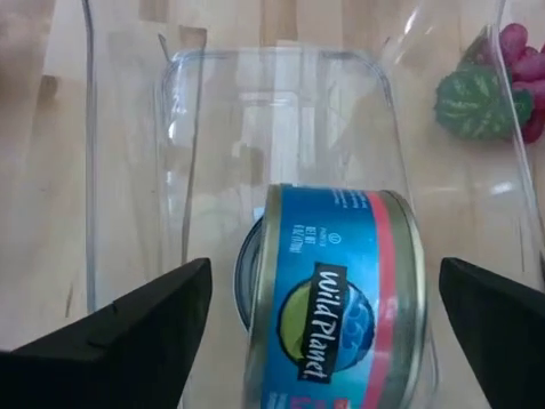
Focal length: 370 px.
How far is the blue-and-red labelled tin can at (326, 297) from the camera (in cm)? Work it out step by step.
Actual span: about 4.7 cm
Opposite edges: (251, 296), (425, 299)
Span in pixels = sqrt((425 - 251)^2 + (299 - 296)^2) = 174 px
Distance from the camera = focal length * actual span / span in pixels = 370 * 4.7 / 174 = 10.0 cm
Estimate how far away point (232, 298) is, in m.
0.200
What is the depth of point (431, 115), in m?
0.247
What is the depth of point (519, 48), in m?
0.220
